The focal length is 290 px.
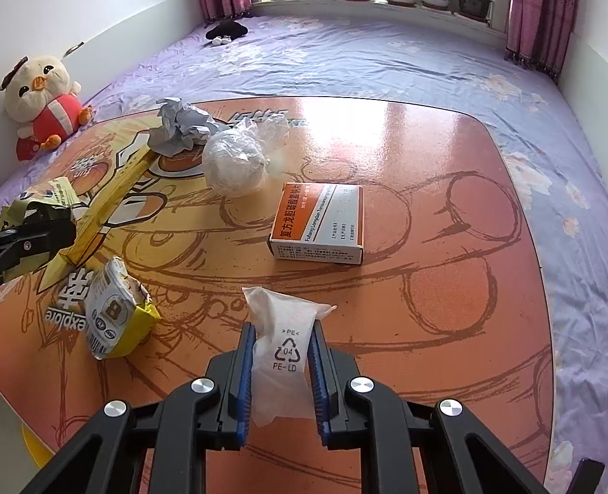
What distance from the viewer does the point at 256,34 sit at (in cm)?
124.4

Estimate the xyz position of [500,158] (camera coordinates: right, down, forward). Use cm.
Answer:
(17.9, -8.1, 21.4)

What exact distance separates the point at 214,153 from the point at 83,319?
0.470ft

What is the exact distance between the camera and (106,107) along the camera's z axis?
918 mm

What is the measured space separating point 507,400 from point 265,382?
0.122 metres

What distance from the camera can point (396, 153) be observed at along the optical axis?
0.220m

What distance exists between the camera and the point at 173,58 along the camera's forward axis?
3.985 ft

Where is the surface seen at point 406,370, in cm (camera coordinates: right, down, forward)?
(5.0, 5.8, 12.5)

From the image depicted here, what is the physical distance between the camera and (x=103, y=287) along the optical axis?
5.12 inches

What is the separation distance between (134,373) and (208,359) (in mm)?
47

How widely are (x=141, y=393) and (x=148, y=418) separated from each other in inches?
3.39

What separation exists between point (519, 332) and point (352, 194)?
0.130m

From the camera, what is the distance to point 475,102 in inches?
29.56

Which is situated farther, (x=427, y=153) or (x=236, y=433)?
(x=427, y=153)

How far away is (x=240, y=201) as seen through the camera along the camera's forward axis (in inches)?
7.95

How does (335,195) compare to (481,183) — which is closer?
(335,195)

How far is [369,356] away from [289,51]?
4.173ft

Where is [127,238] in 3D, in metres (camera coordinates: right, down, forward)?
(-0.133, -0.007, 0.193)

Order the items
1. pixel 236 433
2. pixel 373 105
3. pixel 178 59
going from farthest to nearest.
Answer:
pixel 178 59, pixel 373 105, pixel 236 433

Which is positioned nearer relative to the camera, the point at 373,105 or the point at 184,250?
the point at 184,250

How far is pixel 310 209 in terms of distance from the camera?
0.548 feet

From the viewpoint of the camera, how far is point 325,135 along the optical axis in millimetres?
243

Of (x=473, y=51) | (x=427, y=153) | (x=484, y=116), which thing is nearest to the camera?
(x=427, y=153)
